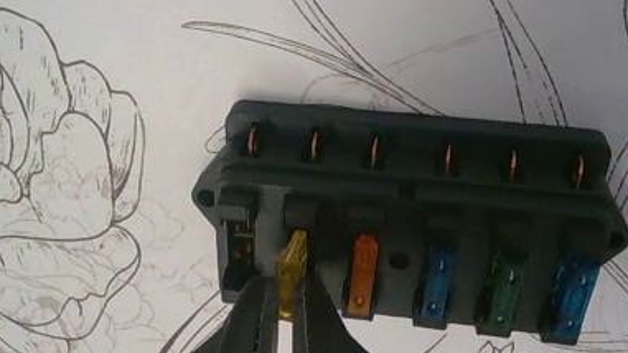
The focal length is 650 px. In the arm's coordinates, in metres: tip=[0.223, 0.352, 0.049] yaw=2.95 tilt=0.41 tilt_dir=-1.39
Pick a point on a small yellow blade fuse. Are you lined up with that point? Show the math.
Small yellow blade fuse: pixel (292, 261)
Going straight down, the gripper lands at: (276, 266)
Error right in the picture ~ 0.006 m
Error up in the picture ~ 0.010 m
Picture right, in the arm's axes = (cos(yaw), sin(yaw)) = (cos(2.95), sin(2.95)) = (-0.982, 0.190)
Picture up, in the arm's axes = (-sin(yaw), cos(yaw)) = (-0.190, -0.982)
Move = error right * picture right + error up * picture up = 0.006 * (-0.982, 0.190) + 0.010 * (-0.190, -0.982) = (-0.008, -0.009) m
New position = tip + move = (0.223, 0.352) + (-0.008, -0.009) = (0.215, 0.343) m
Length of the move = sqrt((-0.008)**2 + (-0.009)**2) = 0.012 m
Lined up (within 0.02 m)? 0.012 < 0.02, so yes
